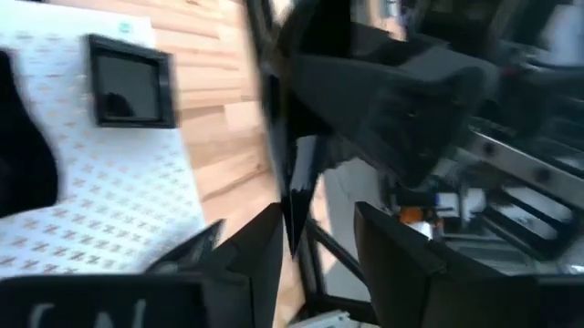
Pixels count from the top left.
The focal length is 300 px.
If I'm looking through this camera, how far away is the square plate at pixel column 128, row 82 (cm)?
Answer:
22.1 centimeters
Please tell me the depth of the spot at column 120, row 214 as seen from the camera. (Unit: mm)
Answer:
224 millimeters
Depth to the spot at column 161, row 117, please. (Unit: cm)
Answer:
24.3 centimeters
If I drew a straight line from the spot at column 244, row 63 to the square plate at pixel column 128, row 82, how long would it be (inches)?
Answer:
14.4 inches
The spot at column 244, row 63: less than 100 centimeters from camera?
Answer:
yes
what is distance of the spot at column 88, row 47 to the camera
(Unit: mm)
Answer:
198 millimeters
